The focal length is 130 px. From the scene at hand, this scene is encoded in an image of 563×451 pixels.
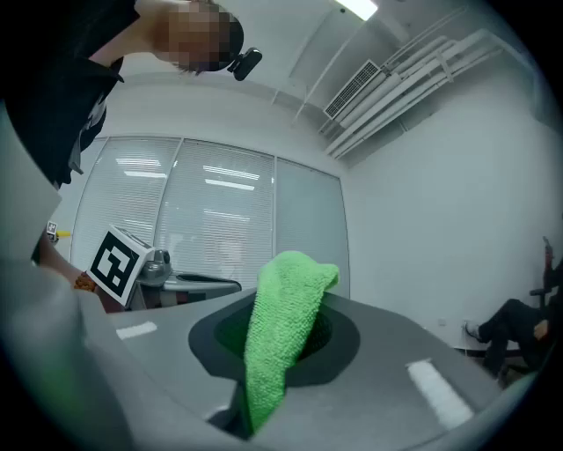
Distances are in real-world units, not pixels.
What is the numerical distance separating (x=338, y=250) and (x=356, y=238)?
0.39 metres

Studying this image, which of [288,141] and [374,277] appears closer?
[374,277]

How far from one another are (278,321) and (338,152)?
7.656 feet

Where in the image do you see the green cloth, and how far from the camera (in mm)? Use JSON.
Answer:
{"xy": [280, 335], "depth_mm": 69}

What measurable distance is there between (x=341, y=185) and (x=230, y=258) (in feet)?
5.98

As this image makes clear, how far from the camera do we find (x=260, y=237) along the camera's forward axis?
1.24 meters

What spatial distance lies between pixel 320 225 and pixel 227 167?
4.034 ft

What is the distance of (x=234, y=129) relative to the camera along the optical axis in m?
1.39

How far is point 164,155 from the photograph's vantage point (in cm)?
99.7

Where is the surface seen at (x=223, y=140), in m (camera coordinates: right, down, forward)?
(-0.637, -0.916, 1.298)

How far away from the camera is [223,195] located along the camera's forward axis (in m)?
1.18

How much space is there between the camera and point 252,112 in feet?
5.14

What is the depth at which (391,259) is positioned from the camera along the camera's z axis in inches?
49.81

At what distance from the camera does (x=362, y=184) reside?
5.836 ft

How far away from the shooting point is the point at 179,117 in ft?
3.71

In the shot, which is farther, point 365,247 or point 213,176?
point 365,247

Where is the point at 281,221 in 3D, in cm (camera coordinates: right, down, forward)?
(0.6, -0.4, 136.8)

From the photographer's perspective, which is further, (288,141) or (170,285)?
(288,141)
